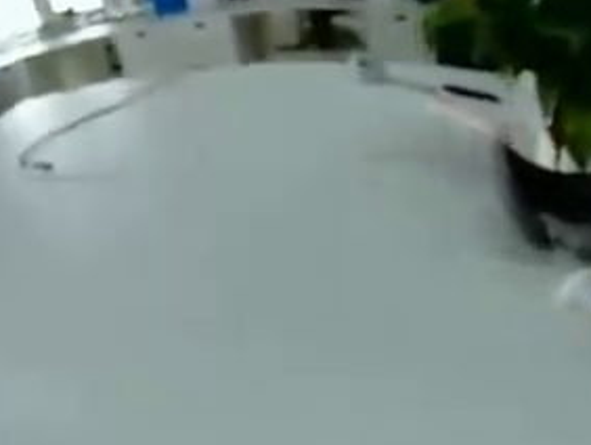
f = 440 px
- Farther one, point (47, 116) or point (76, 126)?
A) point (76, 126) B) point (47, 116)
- B) point (47, 116)
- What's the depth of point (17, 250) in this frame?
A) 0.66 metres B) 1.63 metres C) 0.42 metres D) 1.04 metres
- C) 0.42 metres
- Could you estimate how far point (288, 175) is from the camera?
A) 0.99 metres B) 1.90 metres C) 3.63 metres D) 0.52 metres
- D) 0.52 metres
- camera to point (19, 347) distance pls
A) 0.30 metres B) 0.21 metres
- A) 0.30 metres
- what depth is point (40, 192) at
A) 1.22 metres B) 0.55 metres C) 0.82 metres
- B) 0.55 metres
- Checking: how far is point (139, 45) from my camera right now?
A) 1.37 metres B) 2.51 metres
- B) 2.51 metres
